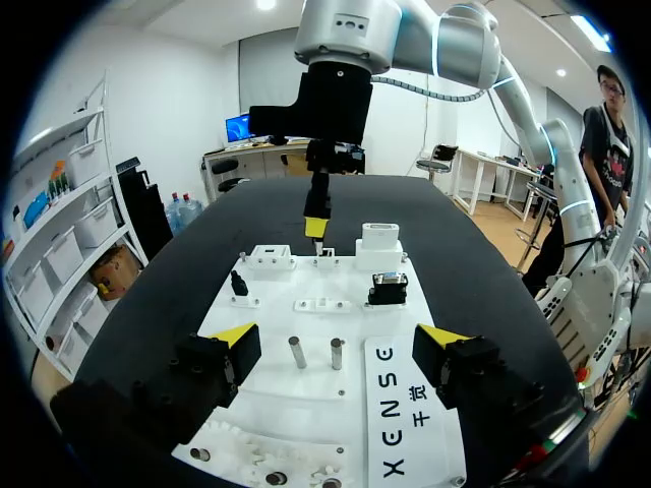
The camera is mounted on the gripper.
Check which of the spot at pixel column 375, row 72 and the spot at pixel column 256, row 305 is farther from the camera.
The spot at pixel column 256, row 305
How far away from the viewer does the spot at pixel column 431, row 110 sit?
~231.8 centimeters
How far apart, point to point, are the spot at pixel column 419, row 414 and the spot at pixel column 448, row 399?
~8.8 centimeters
